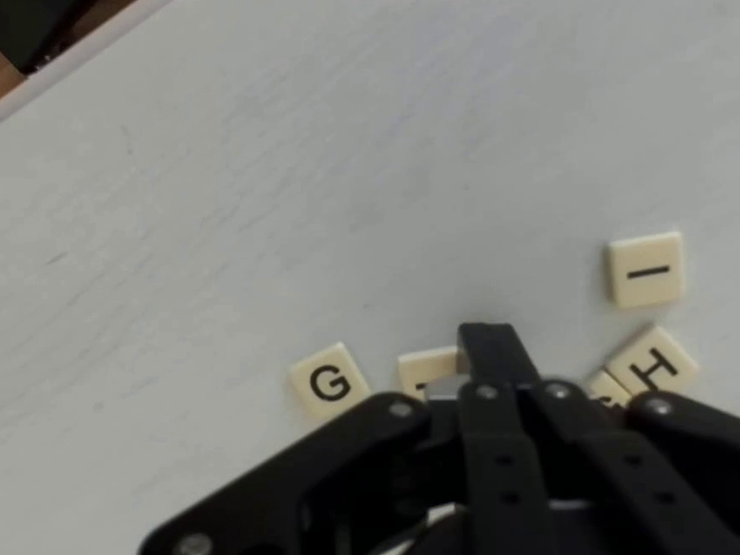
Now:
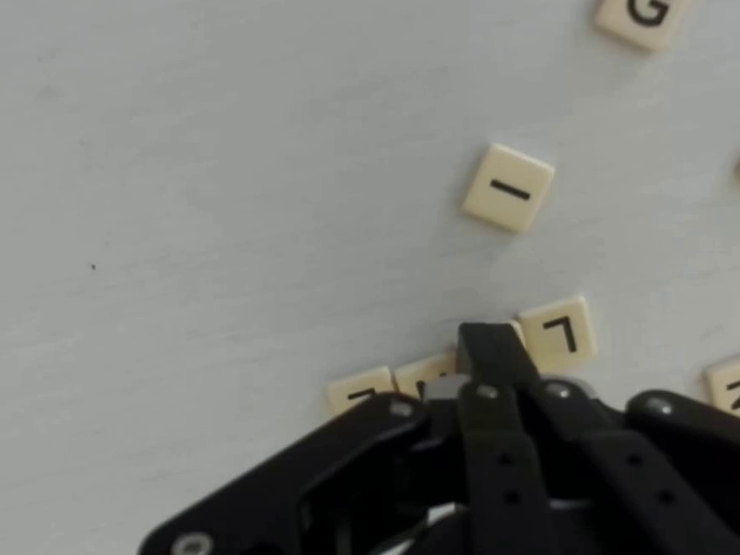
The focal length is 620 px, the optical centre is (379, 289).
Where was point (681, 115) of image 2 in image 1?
hidden
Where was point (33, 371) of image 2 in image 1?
out of view
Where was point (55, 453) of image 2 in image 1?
out of view
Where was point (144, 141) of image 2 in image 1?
[8, 554]
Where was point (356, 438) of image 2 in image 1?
on the gripper
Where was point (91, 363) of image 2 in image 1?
out of view
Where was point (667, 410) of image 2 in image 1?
on the gripper
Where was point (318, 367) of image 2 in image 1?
out of view
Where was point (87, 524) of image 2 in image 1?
out of view
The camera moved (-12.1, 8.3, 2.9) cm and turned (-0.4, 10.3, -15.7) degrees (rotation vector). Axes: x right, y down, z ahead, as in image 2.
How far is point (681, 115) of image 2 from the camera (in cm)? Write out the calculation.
Match in image 1: hidden, so can't triangulate
Depth by eye: about 15.7 cm
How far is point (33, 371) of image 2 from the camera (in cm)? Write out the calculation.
Match in image 1: out of view, so can't triangulate
Depth by eye: about 17.2 cm
